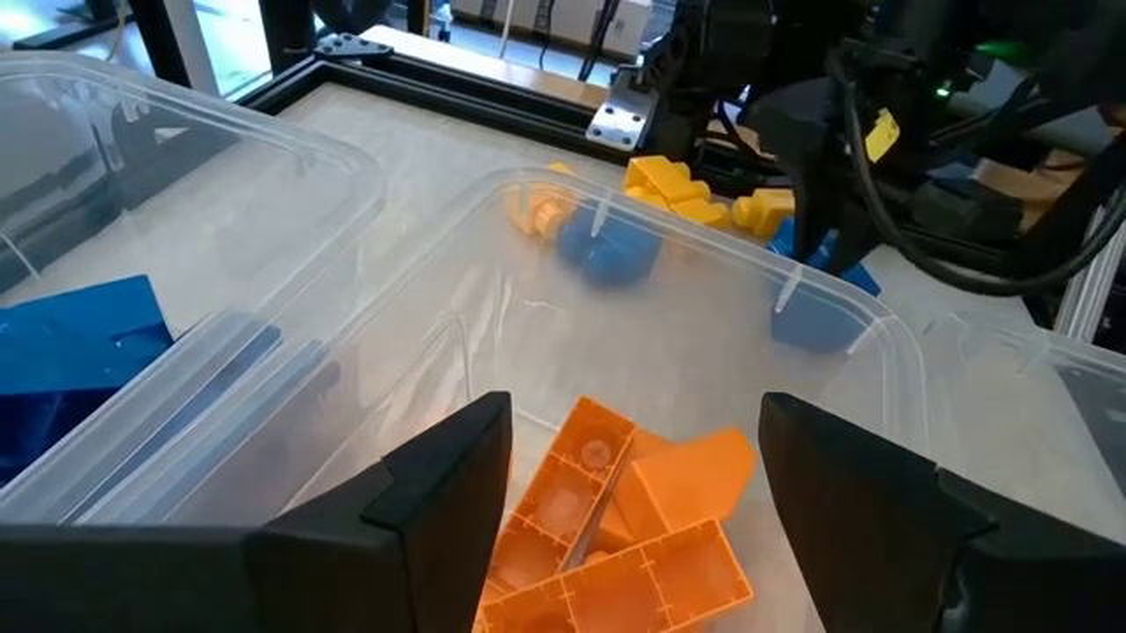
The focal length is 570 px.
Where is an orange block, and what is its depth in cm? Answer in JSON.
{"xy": [681, 484], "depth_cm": 24.1}
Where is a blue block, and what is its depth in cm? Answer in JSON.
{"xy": [611, 255], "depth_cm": 26.8}
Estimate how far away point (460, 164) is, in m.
0.523
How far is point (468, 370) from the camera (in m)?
0.347
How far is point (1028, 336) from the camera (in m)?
0.479
